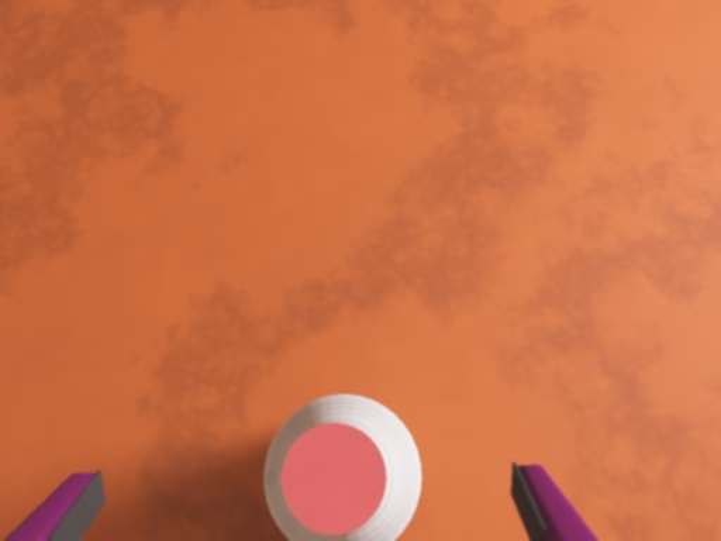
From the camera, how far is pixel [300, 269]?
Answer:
30.3 cm
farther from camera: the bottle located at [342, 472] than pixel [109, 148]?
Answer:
Nope
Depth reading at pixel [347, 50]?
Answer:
34.6 cm
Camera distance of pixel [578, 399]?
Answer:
27.8 cm
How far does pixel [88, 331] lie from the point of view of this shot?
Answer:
29.7 cm
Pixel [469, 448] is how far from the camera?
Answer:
27.3 cm
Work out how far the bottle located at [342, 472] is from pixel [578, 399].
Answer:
15.8 cm
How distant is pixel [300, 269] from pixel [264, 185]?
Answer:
5.4 cm
